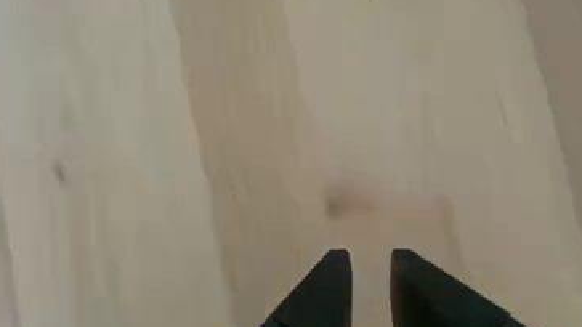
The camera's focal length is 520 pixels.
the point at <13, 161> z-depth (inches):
8.9
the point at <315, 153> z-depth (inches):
8.1
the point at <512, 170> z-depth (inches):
7.5
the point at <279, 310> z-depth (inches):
3.1
